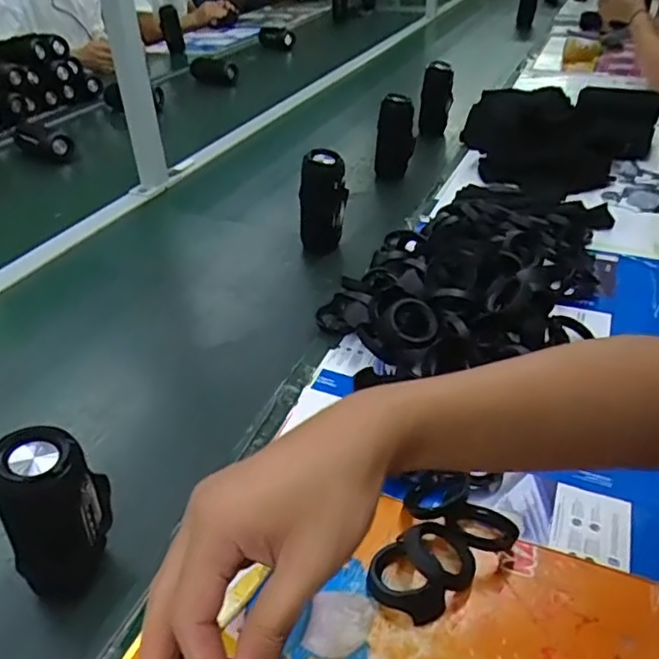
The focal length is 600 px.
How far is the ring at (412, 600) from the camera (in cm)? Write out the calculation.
Endpoints: (373, 557), (437, 619)
Real span: about 7.0 cm
Apparent span = sqrt((437 - 373)^2 + (619 - 557)^2) = 89 px
Depth = focal length * real span / apparent span = 600 * 7.0 / 89 = 47.2 cm
